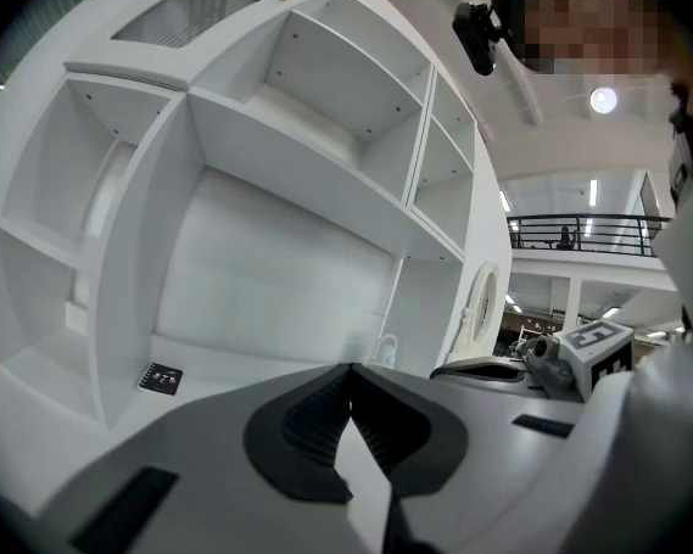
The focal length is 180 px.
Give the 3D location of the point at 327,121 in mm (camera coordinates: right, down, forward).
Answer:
(-59, -482, 465)

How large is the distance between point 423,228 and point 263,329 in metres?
0.468

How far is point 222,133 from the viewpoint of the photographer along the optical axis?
21.7cm

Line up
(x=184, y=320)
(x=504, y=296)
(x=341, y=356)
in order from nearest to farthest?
(x=184, y=320) < (x=341, y=356) < (x=504, y=296)

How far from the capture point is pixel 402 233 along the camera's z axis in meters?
0.441

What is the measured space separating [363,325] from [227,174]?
61.6cm

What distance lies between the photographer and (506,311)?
515.7 centimetres

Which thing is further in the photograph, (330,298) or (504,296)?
(504,296)

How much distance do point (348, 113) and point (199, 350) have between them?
0.759 m

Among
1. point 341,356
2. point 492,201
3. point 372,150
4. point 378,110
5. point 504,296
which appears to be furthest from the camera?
point 504,296

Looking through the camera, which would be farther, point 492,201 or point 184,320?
point 492,201

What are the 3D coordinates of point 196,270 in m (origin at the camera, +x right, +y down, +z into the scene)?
(-0.355, -0.014, 0.364)

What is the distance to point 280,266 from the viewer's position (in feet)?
1.546

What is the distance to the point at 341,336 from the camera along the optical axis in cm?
59.5

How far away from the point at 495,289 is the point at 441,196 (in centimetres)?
117.4

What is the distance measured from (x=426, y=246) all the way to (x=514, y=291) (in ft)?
19.465

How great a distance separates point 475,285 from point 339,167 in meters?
1.218

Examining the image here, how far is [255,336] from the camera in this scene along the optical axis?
1.471 ft

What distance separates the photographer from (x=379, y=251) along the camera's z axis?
64.0 cm

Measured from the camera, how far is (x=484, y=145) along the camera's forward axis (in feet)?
3.809

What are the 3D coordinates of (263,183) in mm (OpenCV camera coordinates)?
(-194, -220, 382)

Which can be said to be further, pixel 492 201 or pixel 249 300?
pixel 492 201

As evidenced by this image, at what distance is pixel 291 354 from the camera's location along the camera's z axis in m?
0.507
